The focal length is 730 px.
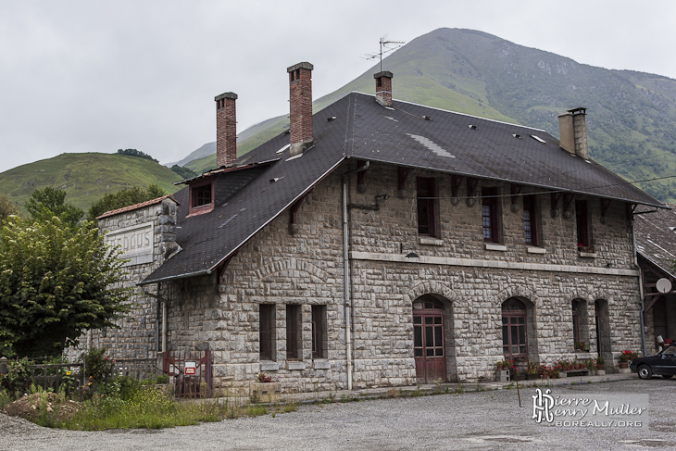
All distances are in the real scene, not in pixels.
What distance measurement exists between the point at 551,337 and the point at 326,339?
306 inches

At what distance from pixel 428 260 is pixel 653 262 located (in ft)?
30.5

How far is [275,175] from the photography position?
1927cm

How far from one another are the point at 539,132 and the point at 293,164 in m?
12.5

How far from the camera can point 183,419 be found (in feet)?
37.7

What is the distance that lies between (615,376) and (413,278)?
753cm

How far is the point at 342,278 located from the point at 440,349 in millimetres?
3702

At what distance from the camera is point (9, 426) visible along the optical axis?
10.6 metres

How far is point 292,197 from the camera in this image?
647 inches

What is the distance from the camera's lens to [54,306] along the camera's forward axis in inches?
598

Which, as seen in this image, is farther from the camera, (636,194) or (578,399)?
(636,194)

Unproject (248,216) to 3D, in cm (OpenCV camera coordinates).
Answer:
(-207, -21, 1698)

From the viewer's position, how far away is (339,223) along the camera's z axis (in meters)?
18.0

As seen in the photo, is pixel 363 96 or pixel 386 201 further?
pixel 363 96

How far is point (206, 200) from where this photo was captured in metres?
20.2

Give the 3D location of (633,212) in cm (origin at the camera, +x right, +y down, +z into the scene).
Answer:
(985, -43, 2442)

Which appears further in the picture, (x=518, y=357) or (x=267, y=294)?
(x=518, y=357)

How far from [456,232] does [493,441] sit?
441 inches

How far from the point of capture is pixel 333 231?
58.5ft

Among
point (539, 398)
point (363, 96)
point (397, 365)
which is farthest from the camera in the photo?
point (363, 96)

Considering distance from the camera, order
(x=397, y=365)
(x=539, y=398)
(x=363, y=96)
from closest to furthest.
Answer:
(x=539, y=398) → (x=397, y=365) → (x=363, y=96)

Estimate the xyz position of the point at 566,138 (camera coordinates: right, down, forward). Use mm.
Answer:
(8310, -3169, 26719)

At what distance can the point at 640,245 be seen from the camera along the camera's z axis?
82.4 feet
